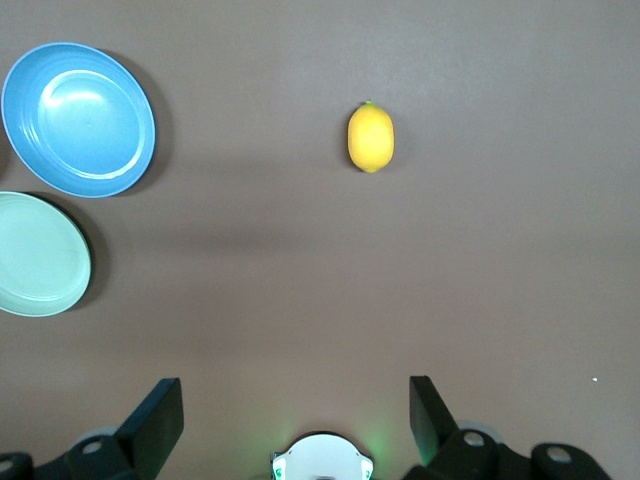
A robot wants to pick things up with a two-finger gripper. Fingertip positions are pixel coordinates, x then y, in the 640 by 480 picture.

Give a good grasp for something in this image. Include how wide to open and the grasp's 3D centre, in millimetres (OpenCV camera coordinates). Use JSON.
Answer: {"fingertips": [[340, 140], [399, 136]], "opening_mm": 79, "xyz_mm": [63, -138, 517]}

